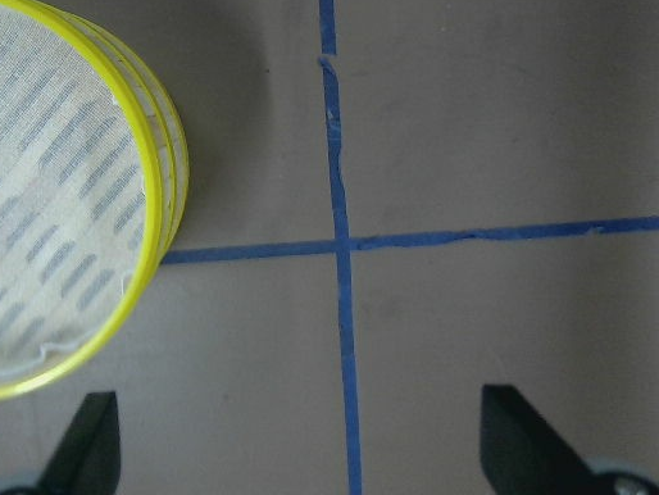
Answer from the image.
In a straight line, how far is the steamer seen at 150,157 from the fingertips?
The gap is 165 millimeters.
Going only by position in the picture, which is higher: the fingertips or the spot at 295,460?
In the picture, the fingertips appear higher than the spot at 295,460.
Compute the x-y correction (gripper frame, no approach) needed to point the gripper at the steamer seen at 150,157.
You'd move 62 millimeters left and 61 millimeters up.
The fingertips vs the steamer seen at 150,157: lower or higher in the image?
The fingertips are lower in the image.
